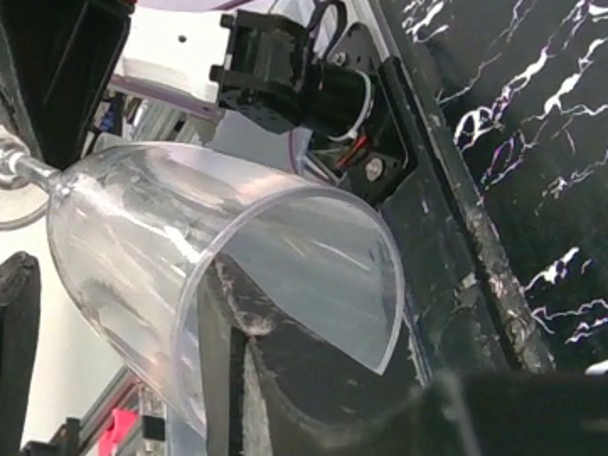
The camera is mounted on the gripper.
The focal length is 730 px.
Query: How far away from the viewer does the spot at x=324, y=9 sit (centimetres)? No need to be exact.
Result: 76
Query: What's the z-distance of the spot at x=470, y=327 from the camera (centimetres)? No need to be exact.
Result: 51
Query: depth from camera for the spot at x=5, y=41
Measure in centimetres. No need to be exact.
Result: 27
